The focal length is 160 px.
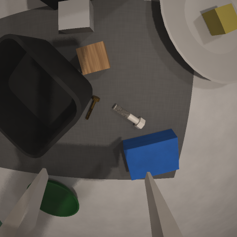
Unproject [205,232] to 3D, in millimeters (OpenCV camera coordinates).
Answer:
(270, 340, 347)

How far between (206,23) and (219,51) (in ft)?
0.132

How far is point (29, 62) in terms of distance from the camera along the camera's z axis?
17.3 cm

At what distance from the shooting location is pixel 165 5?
0.136 meters

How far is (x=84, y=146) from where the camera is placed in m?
0.222

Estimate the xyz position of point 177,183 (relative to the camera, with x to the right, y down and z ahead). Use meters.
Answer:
(0.106, 0.115, 0.255)

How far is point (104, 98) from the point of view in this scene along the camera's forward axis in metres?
0.197

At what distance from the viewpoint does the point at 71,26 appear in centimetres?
13.5

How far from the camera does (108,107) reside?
201 millimetres

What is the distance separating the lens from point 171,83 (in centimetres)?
19.0

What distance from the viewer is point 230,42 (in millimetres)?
164

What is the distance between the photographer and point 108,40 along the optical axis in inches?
6.72

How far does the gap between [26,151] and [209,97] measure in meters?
0.239

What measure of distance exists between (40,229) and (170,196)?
351 millimetres

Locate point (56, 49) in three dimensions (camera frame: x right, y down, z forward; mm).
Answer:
(-73, -82, 169)
